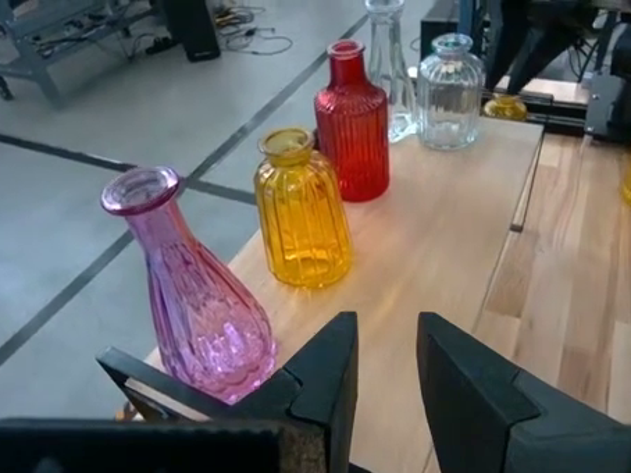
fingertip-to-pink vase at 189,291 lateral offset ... 93 millimeters left
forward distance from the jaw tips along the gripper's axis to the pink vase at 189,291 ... 112 millimeters
